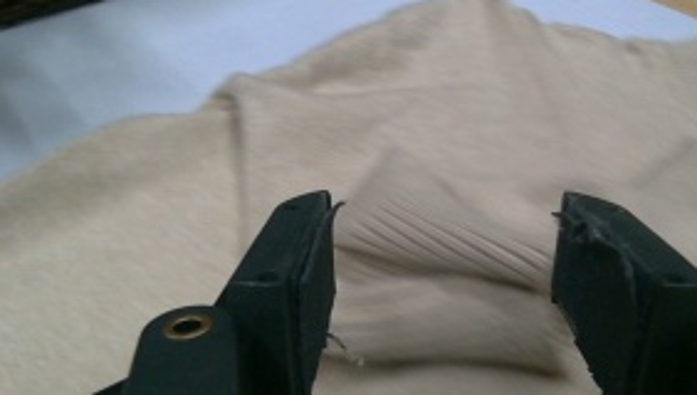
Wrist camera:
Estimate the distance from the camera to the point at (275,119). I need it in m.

About 0.245 m.

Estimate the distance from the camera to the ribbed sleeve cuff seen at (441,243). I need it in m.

About 0.192 m.

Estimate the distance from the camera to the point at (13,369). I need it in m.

About 0.189 m.

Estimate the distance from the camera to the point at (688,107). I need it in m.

About 0.279 m.

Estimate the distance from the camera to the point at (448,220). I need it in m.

About 0.197 m.

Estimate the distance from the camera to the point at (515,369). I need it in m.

About 0.172 m.

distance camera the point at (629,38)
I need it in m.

About 0.319 m.

